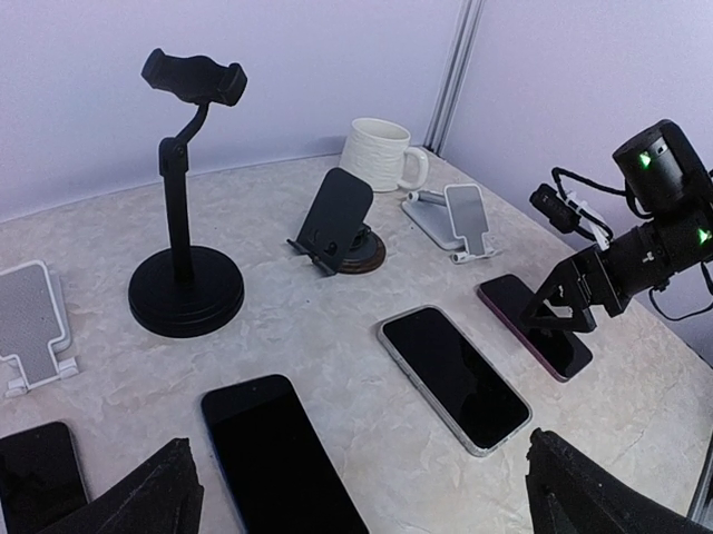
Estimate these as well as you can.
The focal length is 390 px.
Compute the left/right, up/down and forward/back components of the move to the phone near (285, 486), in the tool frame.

Left 1.9 inches, down 5.5 inches and forward 3.0 inches

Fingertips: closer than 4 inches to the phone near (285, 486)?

No

